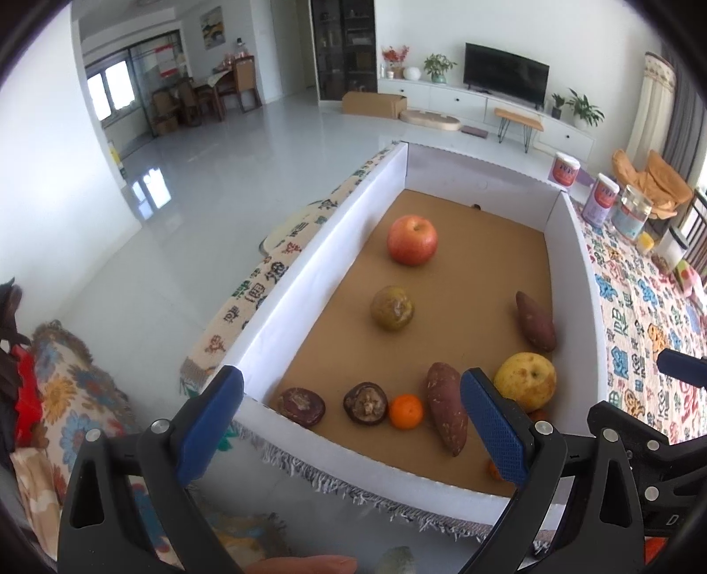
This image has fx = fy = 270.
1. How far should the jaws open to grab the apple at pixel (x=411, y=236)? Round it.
7 cm
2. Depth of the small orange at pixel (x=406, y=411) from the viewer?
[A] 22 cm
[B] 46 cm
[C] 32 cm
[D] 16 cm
A
